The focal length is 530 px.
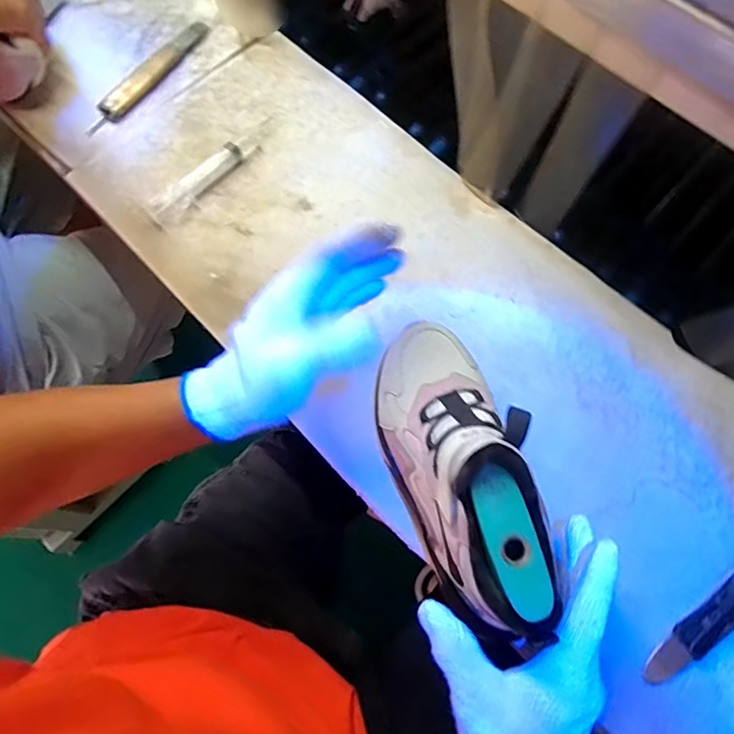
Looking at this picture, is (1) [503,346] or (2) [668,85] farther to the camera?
(1) [503,346]

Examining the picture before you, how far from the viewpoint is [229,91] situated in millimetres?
602

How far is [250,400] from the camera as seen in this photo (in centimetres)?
35.1

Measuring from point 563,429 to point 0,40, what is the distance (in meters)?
0.66

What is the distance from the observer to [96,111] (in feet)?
1.93

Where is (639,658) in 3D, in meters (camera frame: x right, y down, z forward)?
(0.207, 0.220, 0.399)

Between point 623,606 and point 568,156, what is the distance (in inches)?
14.60

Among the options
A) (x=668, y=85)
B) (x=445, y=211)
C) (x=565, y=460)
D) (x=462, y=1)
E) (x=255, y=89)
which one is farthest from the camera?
(x=255, y=89)

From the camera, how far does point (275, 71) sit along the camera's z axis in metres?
0.60

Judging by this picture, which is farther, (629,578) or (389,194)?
(389,194)

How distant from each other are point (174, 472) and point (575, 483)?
38.65 inches

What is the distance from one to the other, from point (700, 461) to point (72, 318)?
73.1cm

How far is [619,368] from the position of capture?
462 mm

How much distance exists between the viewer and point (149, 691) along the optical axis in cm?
37.1

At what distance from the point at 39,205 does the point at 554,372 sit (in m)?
0.88

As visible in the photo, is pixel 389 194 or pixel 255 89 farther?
pixel 255 89

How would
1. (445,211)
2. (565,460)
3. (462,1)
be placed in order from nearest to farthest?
1. (462,1)
2. (565,460)
3. (445,211)

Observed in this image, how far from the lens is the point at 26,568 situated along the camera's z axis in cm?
109.3

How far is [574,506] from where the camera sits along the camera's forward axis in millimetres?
434

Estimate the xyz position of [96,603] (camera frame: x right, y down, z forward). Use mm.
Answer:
(-281, 245, 585)

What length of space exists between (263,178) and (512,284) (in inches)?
11.16

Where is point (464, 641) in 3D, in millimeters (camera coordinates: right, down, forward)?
(65, 181, 356)

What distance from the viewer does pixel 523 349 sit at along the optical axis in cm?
47.9
